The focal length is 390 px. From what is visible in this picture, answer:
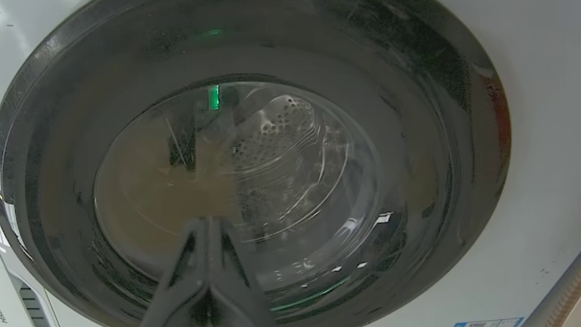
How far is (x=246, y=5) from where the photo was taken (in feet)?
0.938

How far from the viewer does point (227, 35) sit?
0.989 ft

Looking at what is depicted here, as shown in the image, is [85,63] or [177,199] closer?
[85,63]

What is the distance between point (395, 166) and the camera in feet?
1.440

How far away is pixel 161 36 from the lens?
28.8cm

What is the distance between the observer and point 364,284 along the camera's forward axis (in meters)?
0.522

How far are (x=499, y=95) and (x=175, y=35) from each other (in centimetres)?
28.6

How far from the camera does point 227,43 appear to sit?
30.6cm

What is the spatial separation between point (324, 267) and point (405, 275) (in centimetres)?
9.7

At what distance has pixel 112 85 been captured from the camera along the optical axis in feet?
1.014

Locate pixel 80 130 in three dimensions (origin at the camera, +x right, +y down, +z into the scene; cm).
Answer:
(-18.8, -3.2, 32.8)

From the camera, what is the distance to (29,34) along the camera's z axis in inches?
11.59

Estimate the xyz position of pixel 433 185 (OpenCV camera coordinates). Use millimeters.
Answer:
(146, 25, 453)

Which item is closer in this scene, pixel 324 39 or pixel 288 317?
pixel 324 39

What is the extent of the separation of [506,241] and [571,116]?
0.619ft

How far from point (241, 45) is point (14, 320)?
0.505m

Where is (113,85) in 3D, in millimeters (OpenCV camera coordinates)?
(-145, -66, 310)

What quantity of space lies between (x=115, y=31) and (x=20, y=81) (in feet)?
0.297

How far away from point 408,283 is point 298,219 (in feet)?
0.517

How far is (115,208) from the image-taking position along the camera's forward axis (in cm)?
43.2
